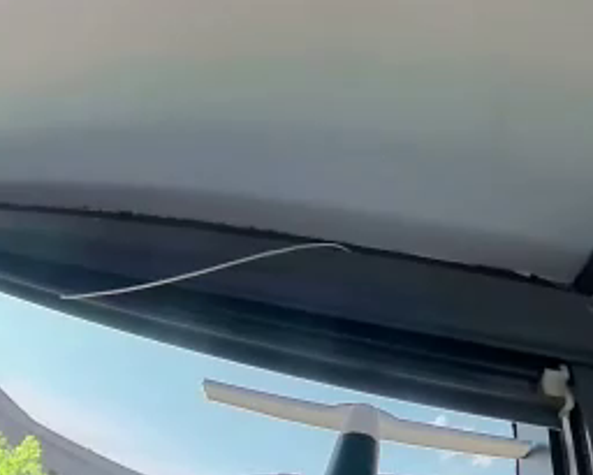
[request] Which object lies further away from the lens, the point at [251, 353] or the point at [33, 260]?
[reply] point at [33, 260]
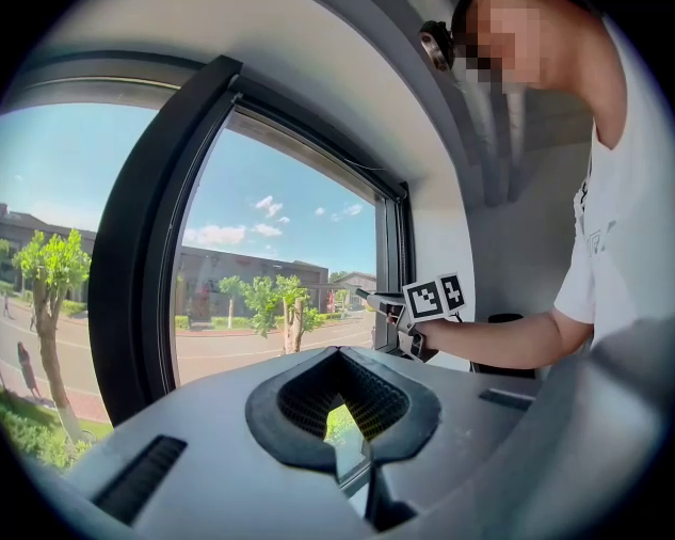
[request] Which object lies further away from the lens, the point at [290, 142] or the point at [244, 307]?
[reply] point at [290, 142]
